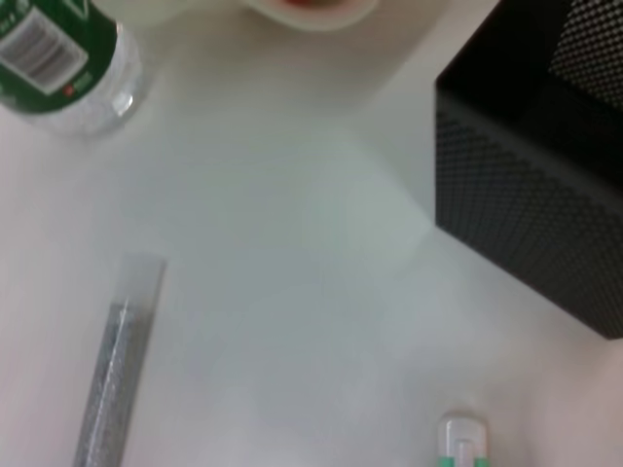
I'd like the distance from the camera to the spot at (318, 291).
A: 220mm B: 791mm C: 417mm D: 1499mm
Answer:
A
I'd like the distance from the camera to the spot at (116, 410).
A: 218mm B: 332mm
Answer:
A
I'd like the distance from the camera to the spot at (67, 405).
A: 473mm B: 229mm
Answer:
B
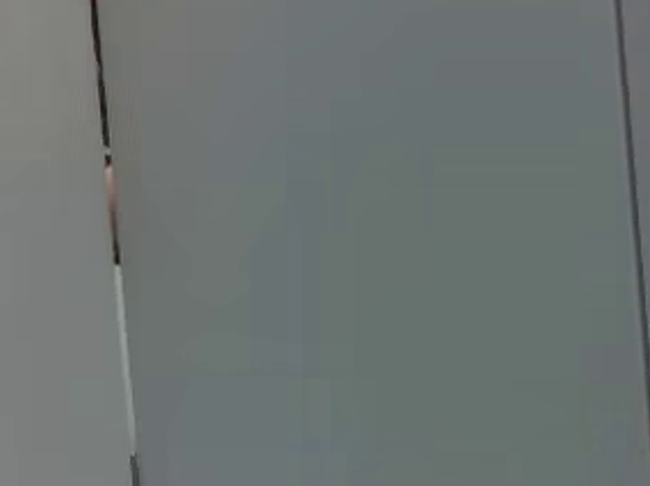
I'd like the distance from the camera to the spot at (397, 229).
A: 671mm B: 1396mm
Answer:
A
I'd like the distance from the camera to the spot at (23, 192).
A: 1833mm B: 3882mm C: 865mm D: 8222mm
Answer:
C
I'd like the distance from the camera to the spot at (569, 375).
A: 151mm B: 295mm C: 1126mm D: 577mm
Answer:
D
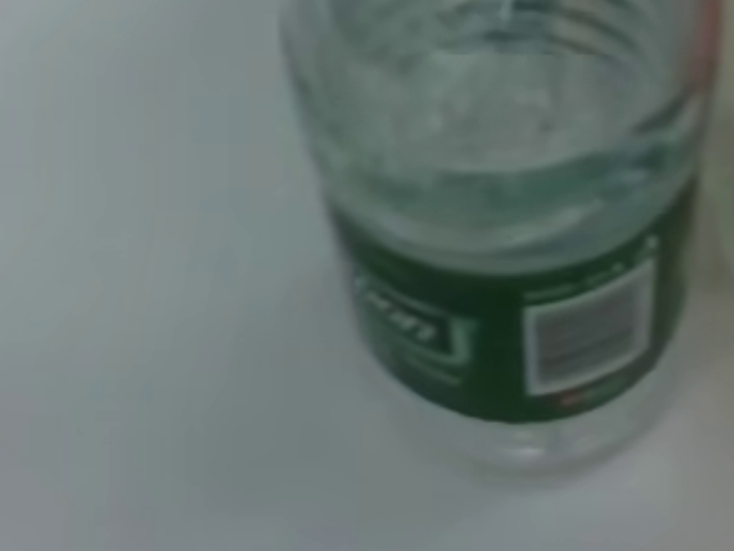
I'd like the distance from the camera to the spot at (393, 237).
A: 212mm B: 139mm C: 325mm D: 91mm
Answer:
A
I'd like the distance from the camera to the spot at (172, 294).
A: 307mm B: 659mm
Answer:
A
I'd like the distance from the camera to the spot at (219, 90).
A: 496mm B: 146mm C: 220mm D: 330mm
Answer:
D
